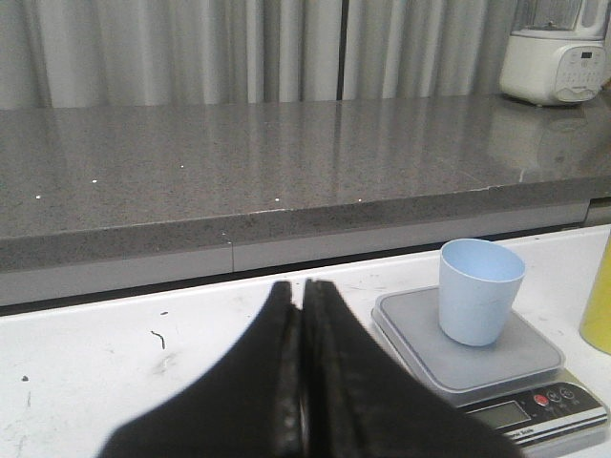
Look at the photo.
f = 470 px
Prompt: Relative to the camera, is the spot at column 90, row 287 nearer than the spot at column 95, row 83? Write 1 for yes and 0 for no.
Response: 1

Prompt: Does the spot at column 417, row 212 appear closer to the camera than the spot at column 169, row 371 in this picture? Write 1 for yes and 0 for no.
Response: 0

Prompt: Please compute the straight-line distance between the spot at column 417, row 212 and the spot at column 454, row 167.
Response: They're about 5.9 inches apart.

